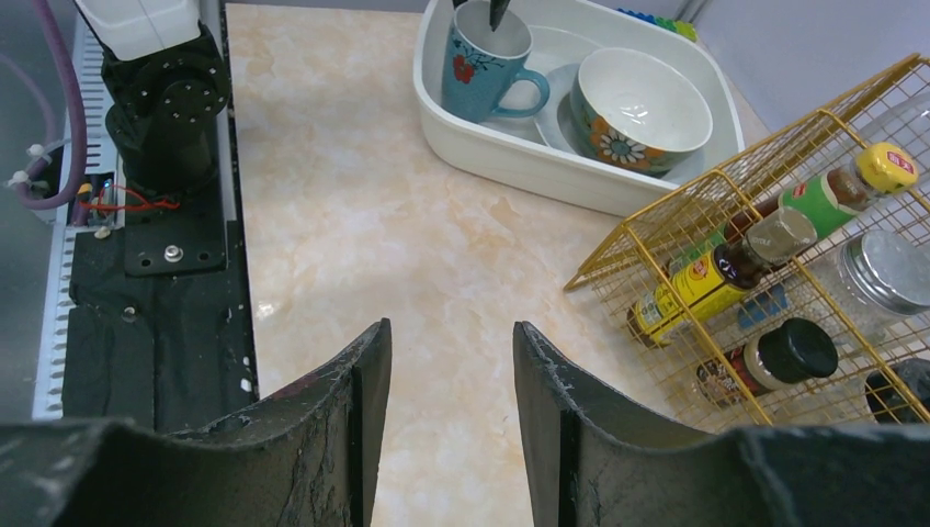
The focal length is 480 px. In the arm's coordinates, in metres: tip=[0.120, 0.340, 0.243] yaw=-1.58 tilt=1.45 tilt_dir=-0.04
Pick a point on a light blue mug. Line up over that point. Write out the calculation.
Light blue mug: pixel (486, 54)
Spot straight below the gripper: (377, 467)
Gap right in the image ≈ 0.054 m
Gap up in the image ≈ 0.333 m
Image right, in the arm's axes = (cos(yaw), sin(yaw)) = (cos(-1.58), sin(-1.58)) = (-0.009, -1.000)
Image up, in the arm's axes = (-sin(yaw), cos(yaw)) = (1.000, -0.009)
Move = gap right * image right + gap up * image up = 0.054 * (-0.009, -1.000) + 0.333 * (1.000, -0.009) = (0.333, -0.057) m
New position = tip + move = (0.120, 0.340) + (0.333, -0.057) = (0.453, 0.283) m
Length of the move = sqrt(0.333^2 + (-0.057)^2) = 0.338 m
Lined up already (within 0.02 m)? 0.338 >= 0.02, so no
